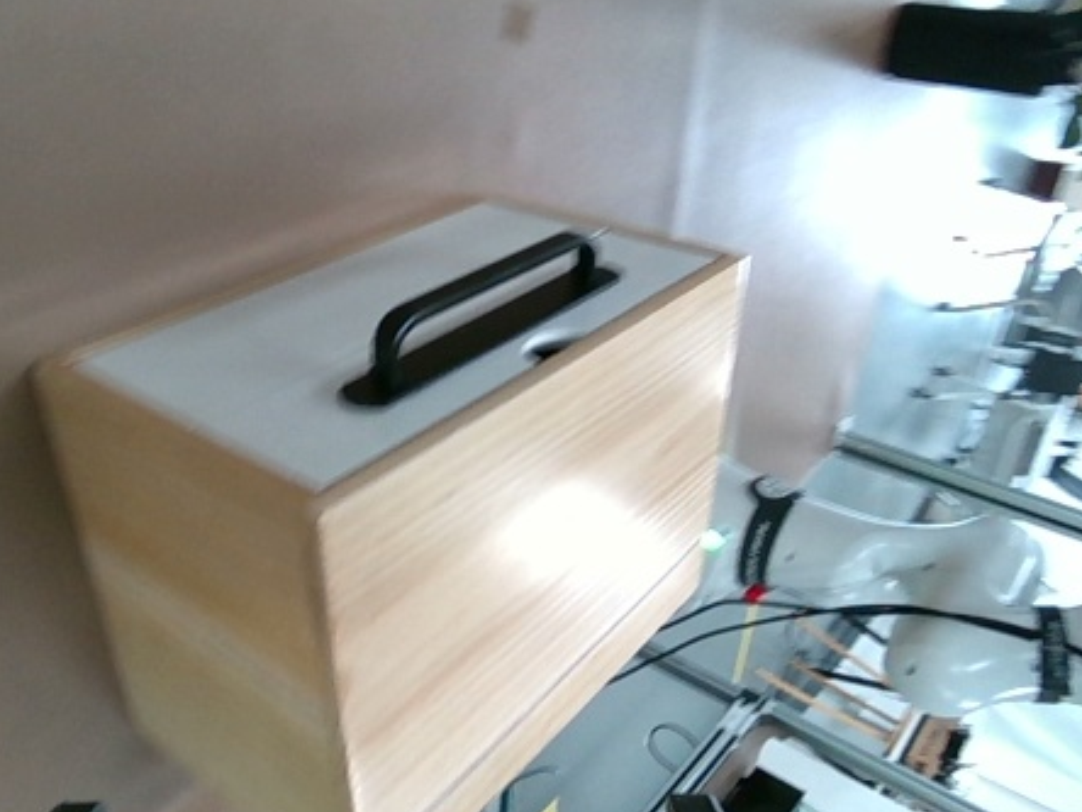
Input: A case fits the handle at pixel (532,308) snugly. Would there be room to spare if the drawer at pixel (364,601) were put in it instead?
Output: no
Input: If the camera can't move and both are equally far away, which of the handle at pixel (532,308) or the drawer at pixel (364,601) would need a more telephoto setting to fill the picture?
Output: the handle
